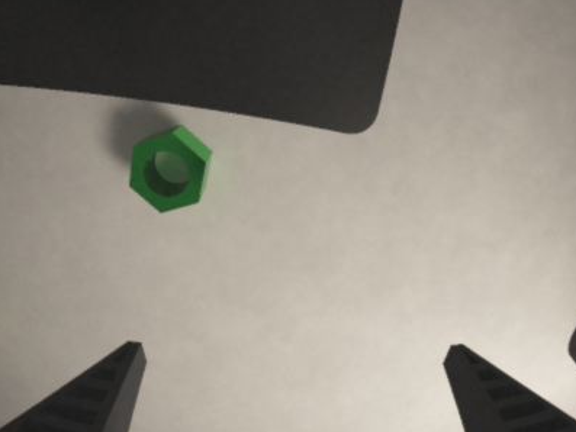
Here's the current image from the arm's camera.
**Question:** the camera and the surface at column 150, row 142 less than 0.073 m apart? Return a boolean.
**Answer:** false

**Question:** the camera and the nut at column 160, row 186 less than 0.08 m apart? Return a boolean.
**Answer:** false

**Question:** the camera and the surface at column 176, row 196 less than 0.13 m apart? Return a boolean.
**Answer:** false

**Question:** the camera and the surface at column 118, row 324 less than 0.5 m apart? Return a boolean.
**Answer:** true

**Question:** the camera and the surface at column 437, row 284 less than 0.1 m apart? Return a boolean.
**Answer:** false

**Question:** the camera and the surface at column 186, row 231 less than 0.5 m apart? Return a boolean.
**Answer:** true

